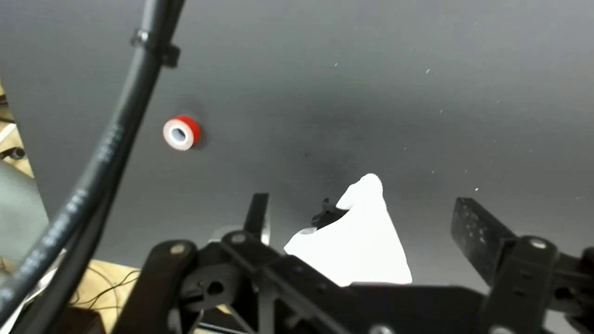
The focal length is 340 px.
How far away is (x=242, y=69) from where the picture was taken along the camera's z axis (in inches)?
19.83

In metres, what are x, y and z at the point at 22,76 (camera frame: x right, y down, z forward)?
(-0.472, -0.158, 0.583)

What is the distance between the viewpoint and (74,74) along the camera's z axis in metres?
0.562

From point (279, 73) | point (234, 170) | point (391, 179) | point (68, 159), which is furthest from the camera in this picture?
point (68, 159)

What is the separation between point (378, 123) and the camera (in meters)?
0.499

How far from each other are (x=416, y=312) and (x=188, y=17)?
0.508 m

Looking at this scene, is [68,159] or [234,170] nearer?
[234,170]

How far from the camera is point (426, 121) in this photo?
0.484m

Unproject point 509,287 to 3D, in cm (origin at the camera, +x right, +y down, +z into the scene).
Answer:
(5.4, 3.0, 8.7)

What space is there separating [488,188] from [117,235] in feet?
2.318

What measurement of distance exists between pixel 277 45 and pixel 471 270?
490 mm

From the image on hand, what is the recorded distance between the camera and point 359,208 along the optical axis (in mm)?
326

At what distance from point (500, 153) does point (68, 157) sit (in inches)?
29.13

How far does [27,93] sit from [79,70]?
0.410 feet

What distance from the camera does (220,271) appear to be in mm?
111

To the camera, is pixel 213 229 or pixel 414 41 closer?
pixel 414 41

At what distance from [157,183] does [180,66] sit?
0.231 meters

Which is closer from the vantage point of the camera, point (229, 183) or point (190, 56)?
point (190, 56)

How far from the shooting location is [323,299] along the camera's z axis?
0.081m

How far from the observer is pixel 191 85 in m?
0.531

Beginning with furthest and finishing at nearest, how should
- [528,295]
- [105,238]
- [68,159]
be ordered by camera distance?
[105,238] > [68,159] > [528,295]

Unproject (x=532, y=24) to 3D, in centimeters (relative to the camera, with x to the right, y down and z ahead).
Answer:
(28.1, -17.4, 41.0)

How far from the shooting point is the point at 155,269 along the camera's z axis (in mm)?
98
